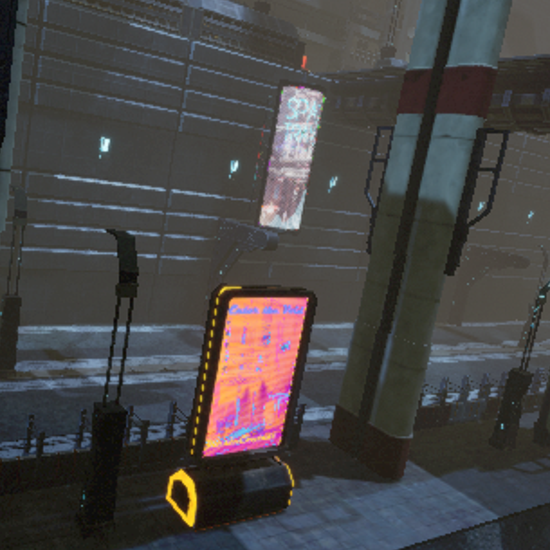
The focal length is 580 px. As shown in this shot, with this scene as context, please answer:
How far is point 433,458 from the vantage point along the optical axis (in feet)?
57.1

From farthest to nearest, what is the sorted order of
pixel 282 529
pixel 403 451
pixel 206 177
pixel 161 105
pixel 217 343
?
pixel 206 177 > pixel 161 105 > pixel 403 451 > pixel 282 529 > pixel 217 343

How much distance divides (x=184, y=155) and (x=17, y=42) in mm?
16546

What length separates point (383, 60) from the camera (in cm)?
3168

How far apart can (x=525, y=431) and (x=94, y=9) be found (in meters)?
21.2

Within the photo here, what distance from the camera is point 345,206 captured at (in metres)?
30.3

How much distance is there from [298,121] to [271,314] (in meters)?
9.33

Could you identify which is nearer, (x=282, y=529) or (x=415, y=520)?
(x=282, y=529)

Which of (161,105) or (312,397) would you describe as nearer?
(312,397)

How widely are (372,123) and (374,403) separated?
1516cm

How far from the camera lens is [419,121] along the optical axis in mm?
14842

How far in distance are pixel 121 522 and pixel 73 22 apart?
16695 mm

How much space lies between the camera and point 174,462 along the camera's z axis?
13.5m

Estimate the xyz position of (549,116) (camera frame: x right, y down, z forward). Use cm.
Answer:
(870, -522, 2042)

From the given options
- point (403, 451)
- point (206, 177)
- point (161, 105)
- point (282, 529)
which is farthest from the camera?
point (206, 177)

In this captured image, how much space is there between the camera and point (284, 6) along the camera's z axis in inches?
1436

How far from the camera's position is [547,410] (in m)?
20.0

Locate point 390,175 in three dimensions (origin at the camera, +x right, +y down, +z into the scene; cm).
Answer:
(283, -257, 1545)

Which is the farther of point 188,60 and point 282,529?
point 188,60

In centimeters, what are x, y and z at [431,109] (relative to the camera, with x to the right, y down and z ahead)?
(361, -399, 1449)

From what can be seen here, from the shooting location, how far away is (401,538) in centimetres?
1304

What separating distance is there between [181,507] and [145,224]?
45.4ft

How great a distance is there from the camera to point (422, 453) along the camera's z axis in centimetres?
1762
